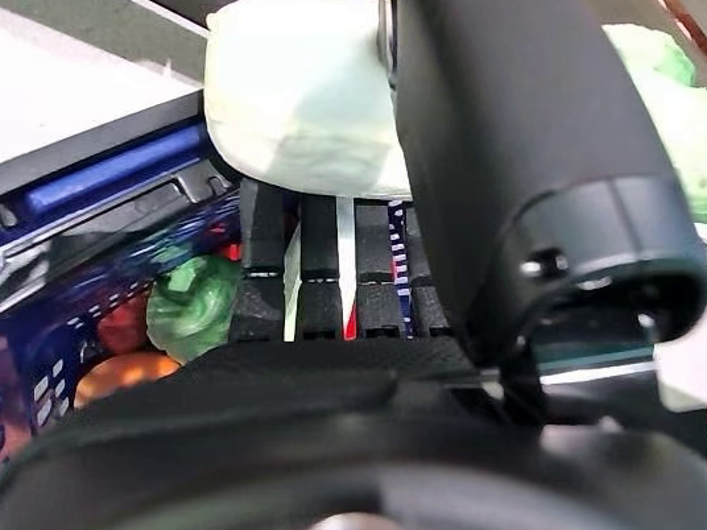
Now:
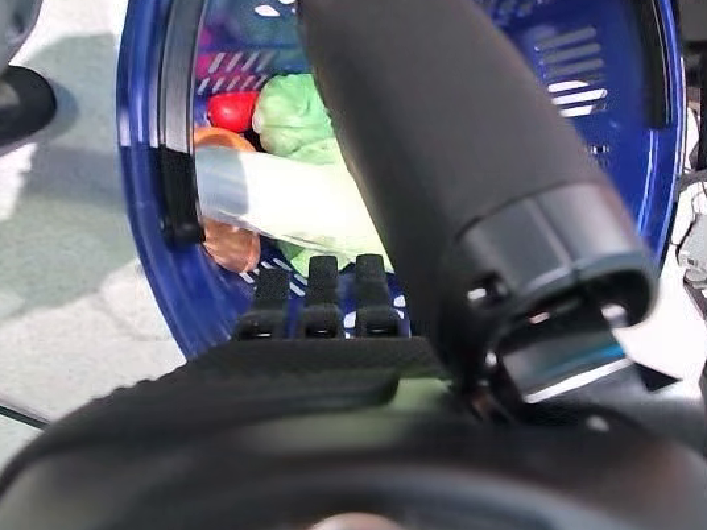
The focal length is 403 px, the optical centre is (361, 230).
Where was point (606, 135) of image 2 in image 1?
hidden
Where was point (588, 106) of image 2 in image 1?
hidden
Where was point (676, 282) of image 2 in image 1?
hidden
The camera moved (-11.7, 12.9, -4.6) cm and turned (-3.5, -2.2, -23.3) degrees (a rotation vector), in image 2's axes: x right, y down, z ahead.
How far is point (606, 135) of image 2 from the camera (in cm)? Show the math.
Same point in image 1: hidden, so can't triangulate
Estimated depth ≈ 45.5 cm
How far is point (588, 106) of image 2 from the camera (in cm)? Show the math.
Same point in image 1: hidden, so can't triangulate
Estimated depth ≈ 45.7 cm
